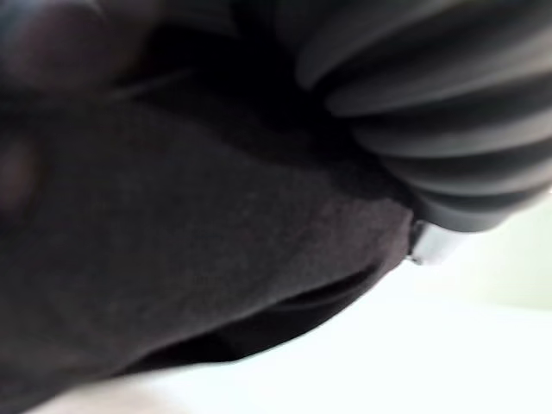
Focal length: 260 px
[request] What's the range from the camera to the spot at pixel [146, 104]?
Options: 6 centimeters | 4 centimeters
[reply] 6 centimeters
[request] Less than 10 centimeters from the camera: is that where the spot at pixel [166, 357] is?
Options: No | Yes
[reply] Yes
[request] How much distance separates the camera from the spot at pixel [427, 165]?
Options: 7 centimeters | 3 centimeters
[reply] 7 centimeters
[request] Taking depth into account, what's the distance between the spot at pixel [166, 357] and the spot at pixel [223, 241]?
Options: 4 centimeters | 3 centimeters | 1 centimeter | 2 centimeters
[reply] 4 centimeters
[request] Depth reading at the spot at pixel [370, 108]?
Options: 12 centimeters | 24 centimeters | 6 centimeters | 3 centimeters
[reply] 6 centimeters
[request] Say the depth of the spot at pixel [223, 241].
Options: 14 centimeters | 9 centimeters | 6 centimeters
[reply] 6 centimeters
